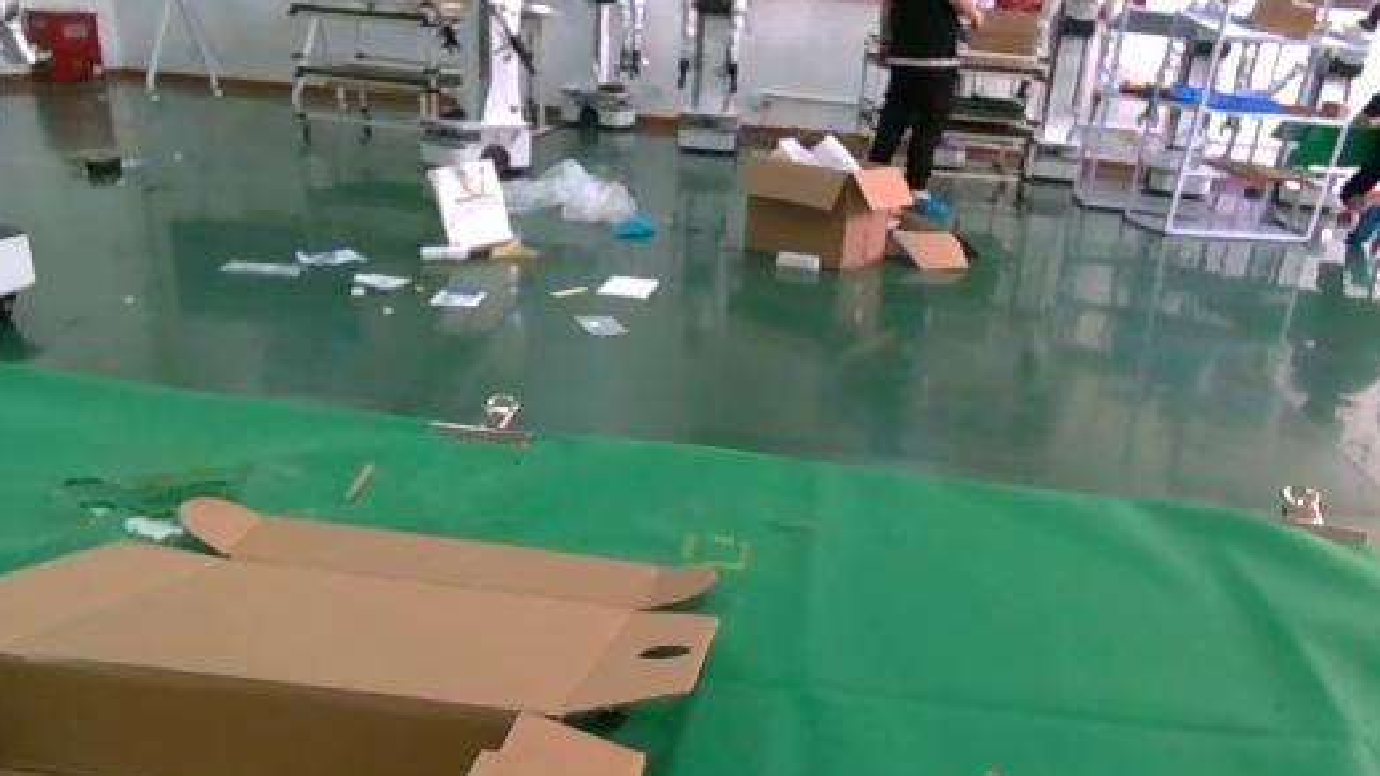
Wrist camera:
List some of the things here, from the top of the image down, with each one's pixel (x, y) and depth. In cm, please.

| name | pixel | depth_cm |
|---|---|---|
| brown cardboard carton | [1003, 30] | 526.7 |
| red box | [70, 41] | 560.0 |
| clear plastic bag | [575, 192] | 477.6 |
| brown cardboard carton | [841, 219] | 414.1 |
| metal binder clip | [501, 413] | 79.6 |
| flattened brown cardboard | [240, 532] | 58.7 |

